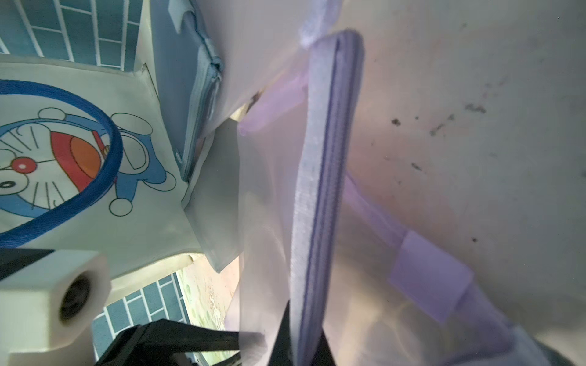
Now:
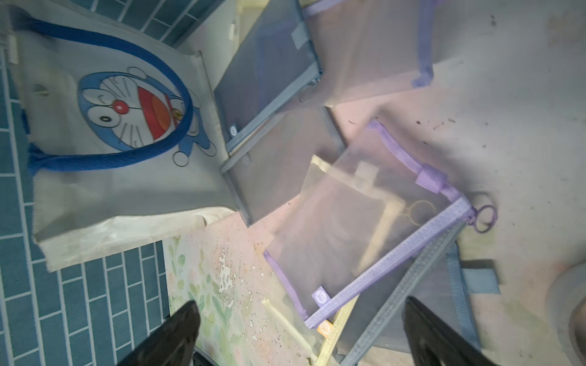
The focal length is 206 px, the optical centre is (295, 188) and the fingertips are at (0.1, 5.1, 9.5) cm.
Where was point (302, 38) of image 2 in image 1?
[177, 15]
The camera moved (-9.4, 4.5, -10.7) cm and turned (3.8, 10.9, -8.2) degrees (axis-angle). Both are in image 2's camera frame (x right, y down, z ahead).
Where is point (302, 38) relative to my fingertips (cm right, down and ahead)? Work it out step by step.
Match in image 1: (177, 15)
Lens distortion: small
Corrected for the turn = (177, 15) rotated by (-3.8, -10.9, 8.2) degrees = (156, -1)
Shift in x = 156 - 302 = -146 px
Pixels from centre = 156 - 295 = -139 px
Depth = (focal length * move right - pixels from centre * move ahead) / shift = (206 * (-9.4) - (-139) * (-10.7)) / (-146) = (-1936.4 - 1487.3) / (-146) = -3423.7 / (-146) = 23.4 cm
Right of the camera ~ 0.9 cm
Down from the camera ~ -15.8 cm
From the fingertips = (right, down, depth) - fingertips = (0.9, -15.8, 23.4) - (0.1, 5.1, 9.5) = (0.8, -20.9, 13.9) cm
If I closed now, would that point be between the fingertips? no
